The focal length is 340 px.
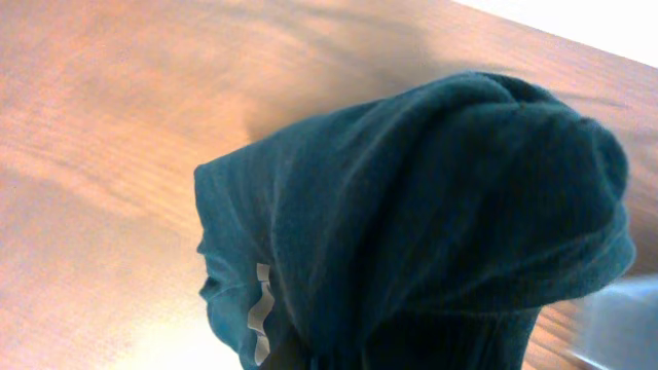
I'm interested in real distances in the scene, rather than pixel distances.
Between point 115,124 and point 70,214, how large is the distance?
0.304 feet

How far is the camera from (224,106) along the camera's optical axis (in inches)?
13.10

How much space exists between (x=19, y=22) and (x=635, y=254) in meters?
0.660

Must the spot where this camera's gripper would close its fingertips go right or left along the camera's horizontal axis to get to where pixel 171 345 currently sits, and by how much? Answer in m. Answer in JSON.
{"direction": "left", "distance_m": 0.133}

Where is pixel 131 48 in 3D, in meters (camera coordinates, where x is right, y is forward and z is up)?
(-0.209, 0.345, 0.143)

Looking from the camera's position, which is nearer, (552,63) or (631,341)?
(631,341)

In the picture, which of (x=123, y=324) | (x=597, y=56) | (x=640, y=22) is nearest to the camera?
(x=123, y=324)

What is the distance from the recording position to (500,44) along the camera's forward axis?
36.1cm

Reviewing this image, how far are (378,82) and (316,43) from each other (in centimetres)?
8.0

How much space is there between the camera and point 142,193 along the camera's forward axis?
0.308 meters

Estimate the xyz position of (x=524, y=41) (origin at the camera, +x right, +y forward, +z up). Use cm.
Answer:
(21.2, 36.3, 15.8)

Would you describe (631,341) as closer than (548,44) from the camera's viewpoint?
Yes

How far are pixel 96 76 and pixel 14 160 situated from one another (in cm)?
10.8

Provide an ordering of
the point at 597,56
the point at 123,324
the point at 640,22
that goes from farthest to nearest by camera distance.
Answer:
the point at 597,56
the point at 640,22
the point at 123,324

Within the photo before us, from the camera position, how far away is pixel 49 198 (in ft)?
0.996

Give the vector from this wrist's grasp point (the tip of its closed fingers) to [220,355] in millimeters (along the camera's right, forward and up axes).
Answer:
(-92, 182, -108)

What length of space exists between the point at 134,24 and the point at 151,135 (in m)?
0.132

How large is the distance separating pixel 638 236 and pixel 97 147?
1.726 feet

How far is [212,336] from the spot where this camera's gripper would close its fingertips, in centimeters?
23.0

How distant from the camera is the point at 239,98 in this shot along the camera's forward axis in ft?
1.101

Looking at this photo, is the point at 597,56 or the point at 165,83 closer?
the point at 165,83

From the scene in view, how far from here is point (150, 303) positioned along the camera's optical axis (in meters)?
0.285

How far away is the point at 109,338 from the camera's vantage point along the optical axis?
0.277 metres

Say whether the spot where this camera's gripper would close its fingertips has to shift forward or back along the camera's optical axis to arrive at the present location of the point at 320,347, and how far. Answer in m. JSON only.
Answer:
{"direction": "back", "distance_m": 0.030}

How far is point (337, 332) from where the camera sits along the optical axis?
0.070 metres

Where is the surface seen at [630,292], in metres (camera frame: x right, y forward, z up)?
(0.270, 0.298, -0.096)

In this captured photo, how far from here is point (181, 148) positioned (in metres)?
0.320
